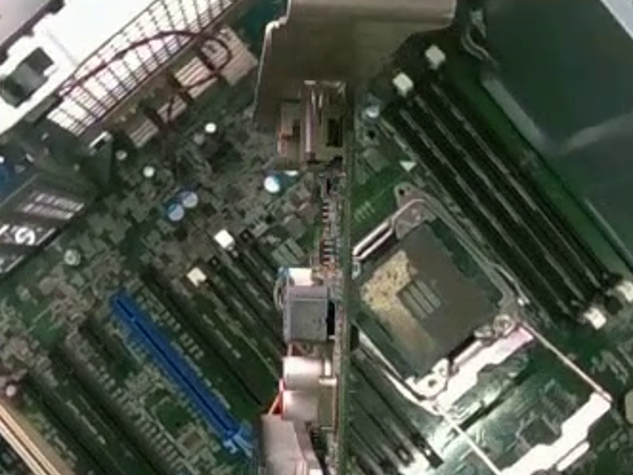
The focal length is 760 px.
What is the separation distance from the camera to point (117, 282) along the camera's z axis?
373mm

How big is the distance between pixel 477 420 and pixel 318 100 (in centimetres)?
27.7

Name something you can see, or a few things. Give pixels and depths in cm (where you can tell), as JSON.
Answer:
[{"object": "processor socket", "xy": [431, 288], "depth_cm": 38.2}, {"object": "gpu", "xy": [301, 309]}]

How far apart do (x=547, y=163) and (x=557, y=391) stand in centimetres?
11.5

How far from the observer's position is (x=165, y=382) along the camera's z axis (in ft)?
1.224

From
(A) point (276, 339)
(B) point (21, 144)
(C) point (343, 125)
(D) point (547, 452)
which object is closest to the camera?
(C) point (343, 125)

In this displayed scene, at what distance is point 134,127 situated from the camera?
1.181ft

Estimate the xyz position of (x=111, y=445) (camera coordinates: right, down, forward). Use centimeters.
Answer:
(-10.4, 10.5, 37.0)

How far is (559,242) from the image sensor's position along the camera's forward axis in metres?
0.387

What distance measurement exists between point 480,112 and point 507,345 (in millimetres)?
116

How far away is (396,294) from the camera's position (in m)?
0.381

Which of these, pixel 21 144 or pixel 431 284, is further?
pixel 431 284

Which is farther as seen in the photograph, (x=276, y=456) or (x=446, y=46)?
(x=446, y=46)

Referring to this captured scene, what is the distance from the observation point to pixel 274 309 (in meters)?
0.375

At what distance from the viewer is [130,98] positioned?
1.138ft

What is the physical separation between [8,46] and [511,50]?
0.253 meters

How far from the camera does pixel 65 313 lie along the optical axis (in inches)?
14.62

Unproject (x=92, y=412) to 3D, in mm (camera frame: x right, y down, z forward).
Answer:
(-113, 88, 367)
